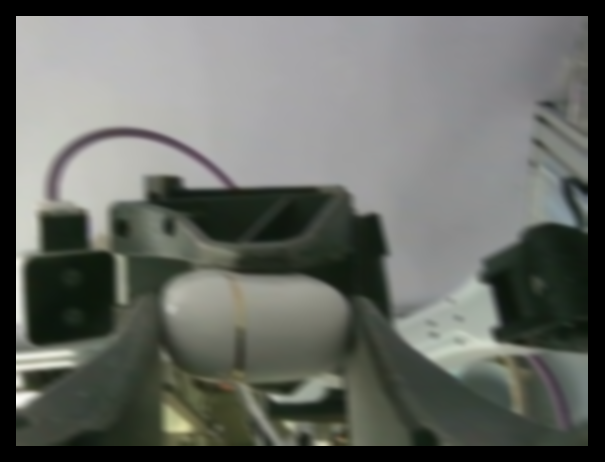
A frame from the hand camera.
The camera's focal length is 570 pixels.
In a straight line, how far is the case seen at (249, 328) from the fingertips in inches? 0.8 in.
